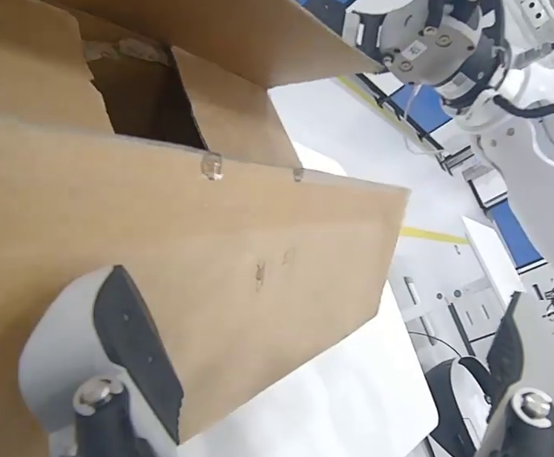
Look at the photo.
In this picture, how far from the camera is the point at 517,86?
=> roughly 0.302m
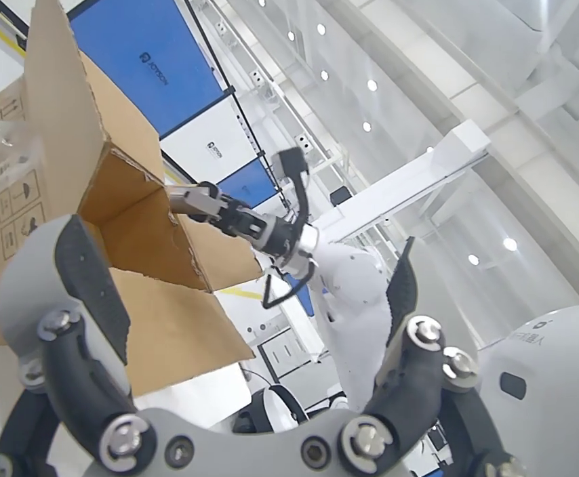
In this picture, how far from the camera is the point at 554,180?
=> roughly 4.394m
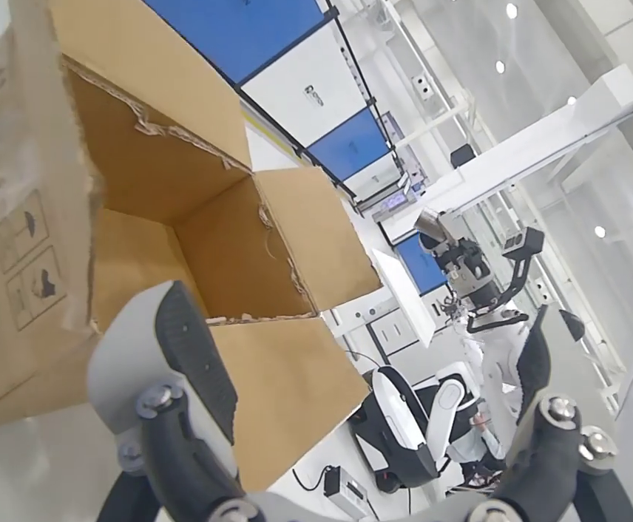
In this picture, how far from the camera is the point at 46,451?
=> roughly 0.288m
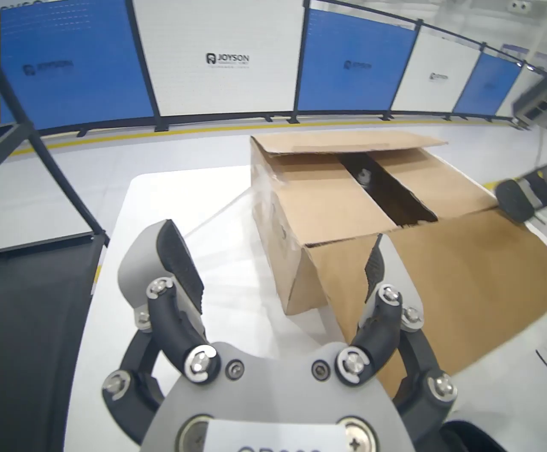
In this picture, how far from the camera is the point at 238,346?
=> roughly 0.268m
